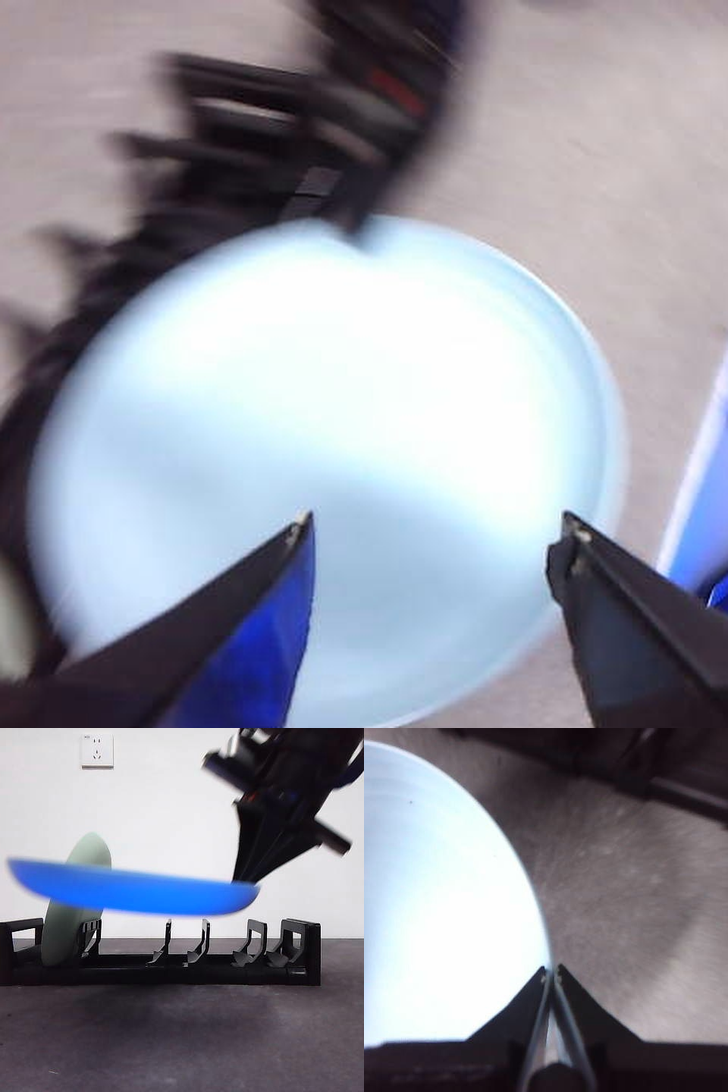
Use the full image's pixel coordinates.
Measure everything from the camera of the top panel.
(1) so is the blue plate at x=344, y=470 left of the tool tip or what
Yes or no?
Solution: Yes.
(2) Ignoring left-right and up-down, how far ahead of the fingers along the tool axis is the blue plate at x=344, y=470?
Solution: 16.5cm.
